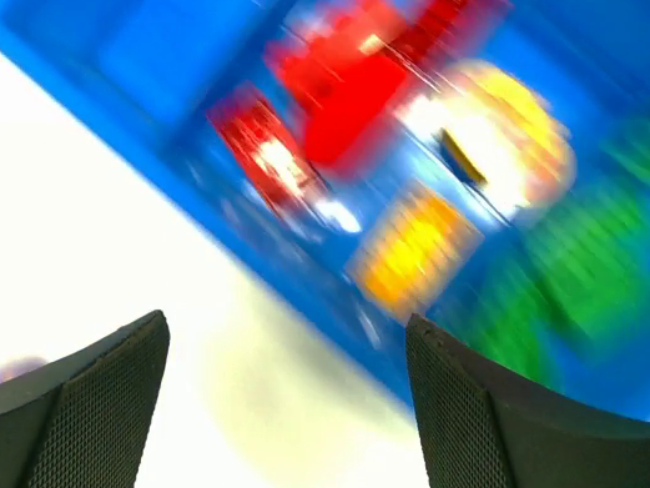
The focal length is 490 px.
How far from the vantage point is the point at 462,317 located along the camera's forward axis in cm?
27.8

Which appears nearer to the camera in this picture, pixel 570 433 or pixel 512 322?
pixel 570 433

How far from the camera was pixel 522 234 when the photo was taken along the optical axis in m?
0.276

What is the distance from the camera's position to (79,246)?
31.5 centimetres

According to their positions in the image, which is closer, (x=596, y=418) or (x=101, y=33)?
(x=596, y=418)

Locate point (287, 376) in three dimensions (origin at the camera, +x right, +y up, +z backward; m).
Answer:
(-0.024, -0.085, -0.310)

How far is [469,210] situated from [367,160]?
65 mm

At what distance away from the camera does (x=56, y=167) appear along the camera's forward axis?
0.312 meters

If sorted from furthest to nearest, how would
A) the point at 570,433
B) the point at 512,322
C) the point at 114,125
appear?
1. the point at 512,322
2. the point at 114,125
3. the point at 570,433

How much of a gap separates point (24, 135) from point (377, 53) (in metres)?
0.231

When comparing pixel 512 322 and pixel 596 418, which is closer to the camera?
pixel 596 418

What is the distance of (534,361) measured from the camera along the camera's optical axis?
0.857 ft

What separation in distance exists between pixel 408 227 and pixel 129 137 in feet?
0.492

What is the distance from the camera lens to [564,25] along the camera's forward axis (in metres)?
0.255

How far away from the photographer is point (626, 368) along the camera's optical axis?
8.70 inches

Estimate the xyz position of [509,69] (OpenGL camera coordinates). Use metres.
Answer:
(0.102, 0.096, -0.278)

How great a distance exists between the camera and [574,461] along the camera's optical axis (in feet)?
0.183

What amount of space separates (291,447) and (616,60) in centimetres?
28.5

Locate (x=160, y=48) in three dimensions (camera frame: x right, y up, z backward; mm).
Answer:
(-99, 118, -295)

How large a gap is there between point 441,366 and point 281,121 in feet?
0.679

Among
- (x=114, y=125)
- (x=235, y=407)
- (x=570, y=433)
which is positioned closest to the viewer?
(x=570, y=433)

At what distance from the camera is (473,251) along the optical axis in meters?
0.280

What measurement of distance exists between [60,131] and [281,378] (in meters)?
0.213
